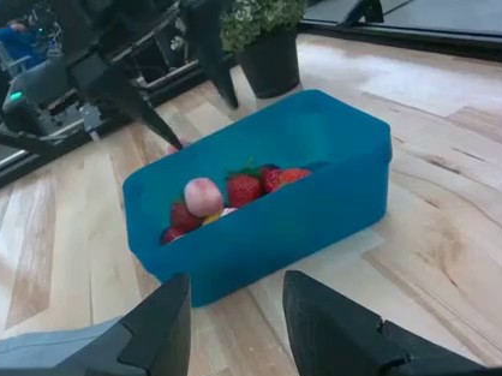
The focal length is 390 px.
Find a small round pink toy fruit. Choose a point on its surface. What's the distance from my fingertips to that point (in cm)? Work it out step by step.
Where the fingertips would meet: pixel (238, 285), depth ~ 10.9 cm
Small round pink toy fruit: pixel (203, 197), depth ~ 31.6 cm
Ahead = object depth - fingertip depth = 31.6 - 10.9 = 20.7 cm
Right of the fingertips ~ -0.8 cm
Down from the fingertips ~ -3.6 cm
Distance = sqrt(ahead**2 + right**2 + down**2) = sqrt(20.7**2 + (-0.8)**2 + (-3.6)**2) = 21.0 cm
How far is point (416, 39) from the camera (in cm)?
47.4
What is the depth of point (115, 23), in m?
0.26
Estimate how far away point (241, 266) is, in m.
0.27
